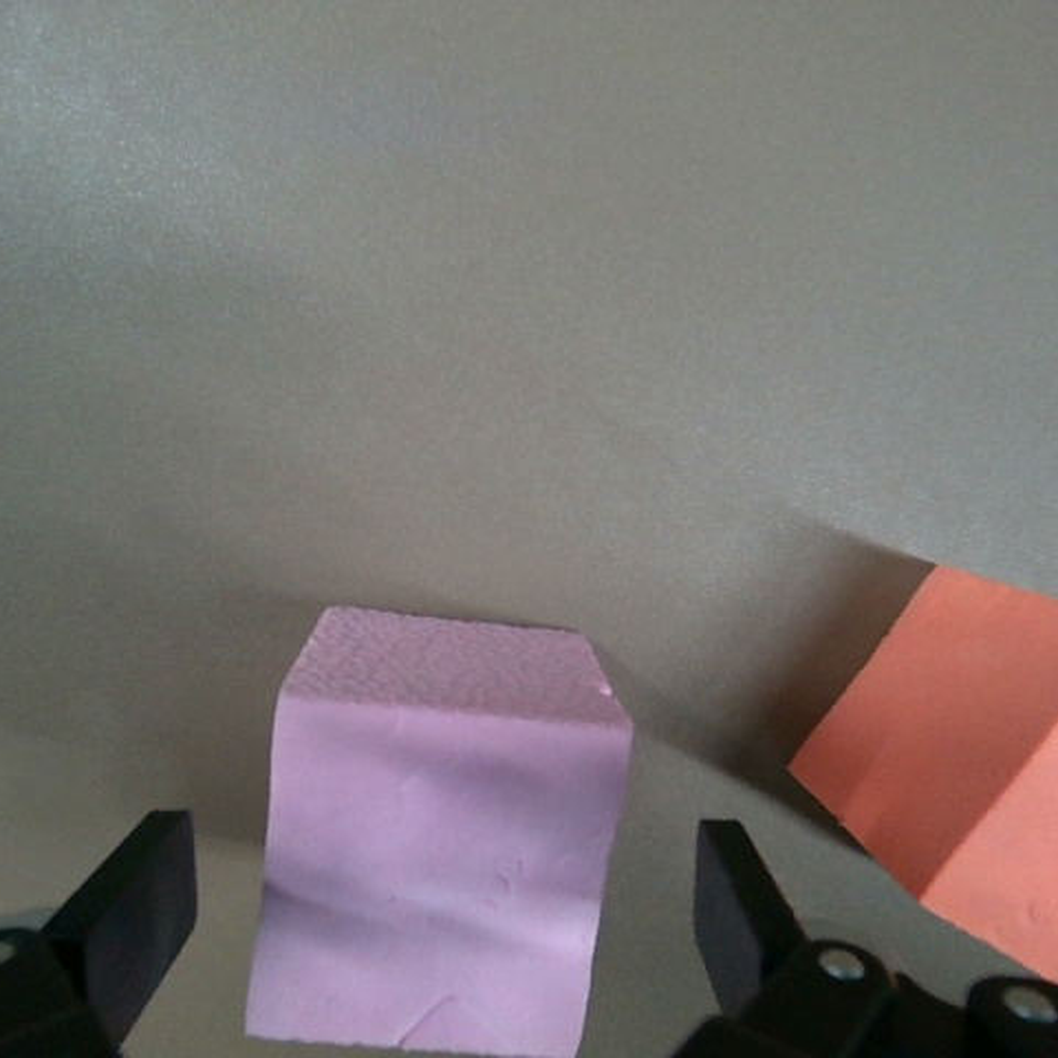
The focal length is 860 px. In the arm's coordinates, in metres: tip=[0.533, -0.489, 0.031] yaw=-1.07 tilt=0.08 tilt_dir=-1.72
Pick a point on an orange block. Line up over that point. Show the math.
Orange block: pixel (1023, 772)
Spot straight below the gripper: (446, 861)
Gap right in the picture ≈ 0.101 m
Gap up in the picture ≈ 0.021 m
Picture right, in the arm's axes = (cos(yaw), sin(yaw)) = (cos(-1.07), sin(-1.07)) = (0.480, -0.877)
Picture up, in the arm's axes = (-sin(yaw), cos(yaw)) = (0.877, 0.480)
Move = gap right × picture right + gap up × picture up = 0.101 × (0.480, -0.877) + 0.021 × (0.877, 0.480) = (0.067, -0.078) m
Goal = tip + move = (0.533, -0.489) + (0.067, -0.078) = (0.600, -0.567) m
Length of the move = √(0.067² + (-0.078)²) = 0.103 m
Lined up before the move (within 0.02 m)? 0.103 ≥ 0.02, so no
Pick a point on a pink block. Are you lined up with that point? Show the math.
Pink block: pixel (439, 847)
Spot straight below the gripper: (446, 861)
Gap right in the picture ≈ -0.001 m
Gap up in the picture ≈ 0.014 m
Picture right, in the arm's axes = (cos(yaw), sin(yaw)) = (cos(-1.07), sin(-1.07)) = (0.480, -0.877)
Picture up, in the arm's axes = (-sin(yaw), cos(yaw)) = (0.877, 0.480)
Move = gap right × picture right + gap up × picture up = -0.001 × (0.480, -0.877) + 0.014 × (0.877, 0.480) = (0.012, 0.008) m
Goal = tip + move = (0.533, -0.489) + (0.012, 0.008) = (0.545, -0.481) m
Length of the move = √(0.012² + 0.008²) = 0.014 m
Lined up (within 0.02 m)? 0.014 < 0.02, so yes
